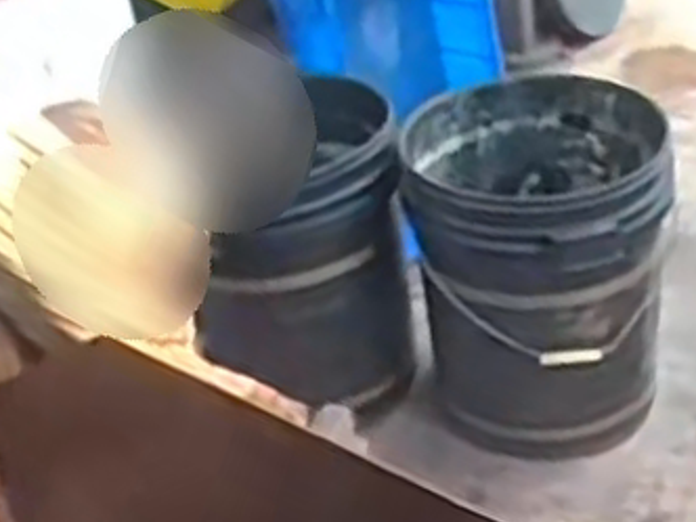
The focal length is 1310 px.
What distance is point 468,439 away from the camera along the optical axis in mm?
1914

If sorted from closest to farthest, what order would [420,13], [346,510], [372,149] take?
[346,510] < [372,149] < [420,13]

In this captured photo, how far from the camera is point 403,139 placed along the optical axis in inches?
70.43

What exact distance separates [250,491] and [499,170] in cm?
152.3

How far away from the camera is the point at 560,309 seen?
67.89 inches

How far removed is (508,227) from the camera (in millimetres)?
1653

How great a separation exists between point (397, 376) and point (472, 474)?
182mm

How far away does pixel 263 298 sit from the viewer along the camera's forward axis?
185.4cm

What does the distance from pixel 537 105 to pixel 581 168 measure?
116 millimetres

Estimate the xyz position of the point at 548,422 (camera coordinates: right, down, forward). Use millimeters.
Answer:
(290, 234, 1894)

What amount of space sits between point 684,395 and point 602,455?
210 mm

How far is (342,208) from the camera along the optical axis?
185.3cm

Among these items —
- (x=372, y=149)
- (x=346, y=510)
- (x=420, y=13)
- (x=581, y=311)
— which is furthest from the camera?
(x=420, y=13)

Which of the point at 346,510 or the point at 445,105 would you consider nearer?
the point at 346,510

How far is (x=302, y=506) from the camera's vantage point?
1.626 feet

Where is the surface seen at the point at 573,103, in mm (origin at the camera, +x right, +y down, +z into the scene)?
(335, -234, 1935)

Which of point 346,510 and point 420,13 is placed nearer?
point 346,510

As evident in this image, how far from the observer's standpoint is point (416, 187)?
1.727m

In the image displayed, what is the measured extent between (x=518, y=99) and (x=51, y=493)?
1490mm

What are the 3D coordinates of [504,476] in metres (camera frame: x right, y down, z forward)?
(0.227, 0.314, 1.899)

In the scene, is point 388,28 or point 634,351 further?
point 388,28

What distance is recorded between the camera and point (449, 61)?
2.569 metres

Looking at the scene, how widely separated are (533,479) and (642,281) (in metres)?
0.333
